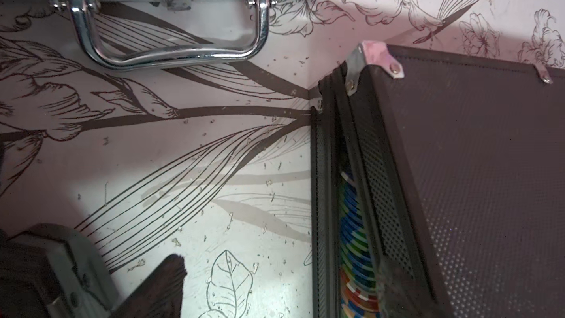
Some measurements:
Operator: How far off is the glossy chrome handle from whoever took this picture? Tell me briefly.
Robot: Close to 159 mm.
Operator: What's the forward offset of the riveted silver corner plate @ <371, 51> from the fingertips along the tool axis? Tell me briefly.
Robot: I'd say 77 mm.
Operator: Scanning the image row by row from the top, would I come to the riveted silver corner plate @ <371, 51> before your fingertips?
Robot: Yes.
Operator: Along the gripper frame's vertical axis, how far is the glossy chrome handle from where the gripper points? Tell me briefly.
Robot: Moving 48 mm up aligns it.
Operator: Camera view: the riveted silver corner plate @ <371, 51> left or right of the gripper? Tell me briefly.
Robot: Should be right.
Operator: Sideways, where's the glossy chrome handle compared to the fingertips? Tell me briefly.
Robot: Around 63 mm to the left.
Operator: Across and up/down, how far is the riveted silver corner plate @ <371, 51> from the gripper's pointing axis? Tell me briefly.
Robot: Go 47 mm to the right and 55 mm up.
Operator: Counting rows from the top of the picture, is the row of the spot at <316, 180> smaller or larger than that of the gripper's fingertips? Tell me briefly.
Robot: The row number is smaller for the spot at <316, 180>.
